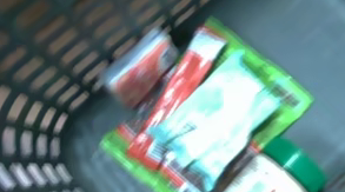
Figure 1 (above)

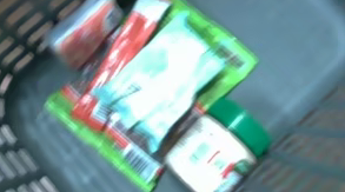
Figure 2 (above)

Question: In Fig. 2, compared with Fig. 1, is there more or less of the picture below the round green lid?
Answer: More

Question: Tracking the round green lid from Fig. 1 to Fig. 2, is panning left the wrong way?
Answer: No

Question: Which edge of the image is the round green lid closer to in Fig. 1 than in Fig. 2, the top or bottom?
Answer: Bottom

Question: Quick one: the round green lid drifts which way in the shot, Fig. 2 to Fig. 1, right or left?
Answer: Right

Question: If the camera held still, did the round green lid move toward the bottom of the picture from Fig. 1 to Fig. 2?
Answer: No

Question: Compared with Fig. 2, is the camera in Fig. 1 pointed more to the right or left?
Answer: Left

